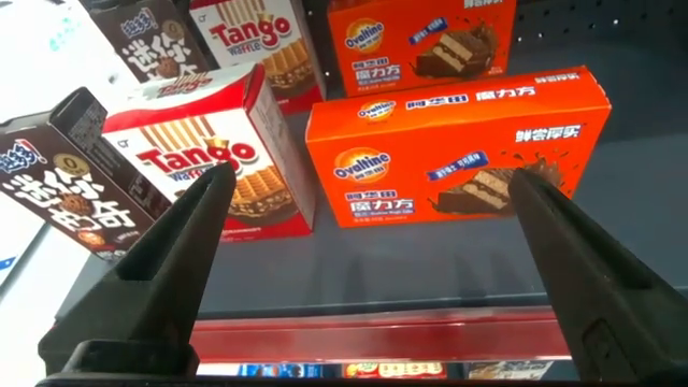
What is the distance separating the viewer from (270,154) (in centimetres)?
22.5

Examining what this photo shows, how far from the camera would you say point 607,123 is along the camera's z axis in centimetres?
30.2

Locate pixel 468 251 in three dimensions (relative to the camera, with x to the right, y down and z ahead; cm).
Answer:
(9.0, 3.8, 25.6)

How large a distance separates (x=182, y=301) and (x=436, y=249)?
206mm

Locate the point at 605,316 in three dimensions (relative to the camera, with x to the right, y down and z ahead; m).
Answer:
(0.059, 0.027, 0.078)

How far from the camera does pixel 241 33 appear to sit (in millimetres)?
336

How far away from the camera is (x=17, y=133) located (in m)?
0.21

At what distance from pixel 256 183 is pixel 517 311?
0.632 feet

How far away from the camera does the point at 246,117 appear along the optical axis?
0.20m

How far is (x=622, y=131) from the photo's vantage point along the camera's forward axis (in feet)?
0.96

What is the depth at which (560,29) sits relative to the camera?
0.37m

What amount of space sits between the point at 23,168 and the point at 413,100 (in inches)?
10.20

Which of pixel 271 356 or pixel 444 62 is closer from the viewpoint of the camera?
pixel 271 356

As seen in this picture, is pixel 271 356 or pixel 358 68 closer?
pixel 271 356

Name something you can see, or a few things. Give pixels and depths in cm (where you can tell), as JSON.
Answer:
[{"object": "red strip", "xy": [376, 333], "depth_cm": 24.3}, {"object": "red-and-white wafer box", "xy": [215, 161]}, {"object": "orange box", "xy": [462, 145], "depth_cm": 21.3}]

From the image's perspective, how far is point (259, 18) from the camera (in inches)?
12.83

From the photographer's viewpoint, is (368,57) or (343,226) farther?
(368,57)

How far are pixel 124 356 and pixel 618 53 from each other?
46.6 centimetres
